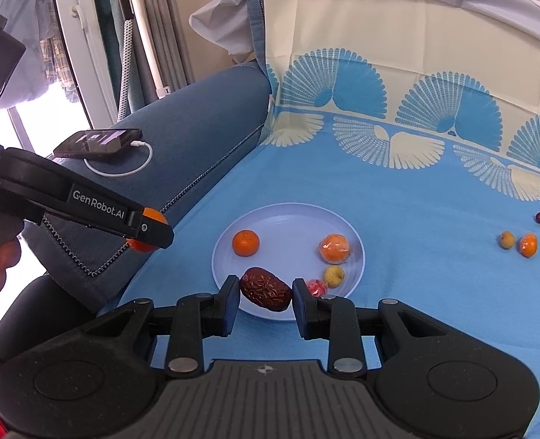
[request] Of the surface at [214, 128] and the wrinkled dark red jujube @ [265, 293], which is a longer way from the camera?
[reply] the surface at [214, 128]
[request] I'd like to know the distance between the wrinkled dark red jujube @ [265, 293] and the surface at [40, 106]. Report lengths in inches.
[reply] 99.7 in
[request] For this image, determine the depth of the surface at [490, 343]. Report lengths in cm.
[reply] 23.3 cm
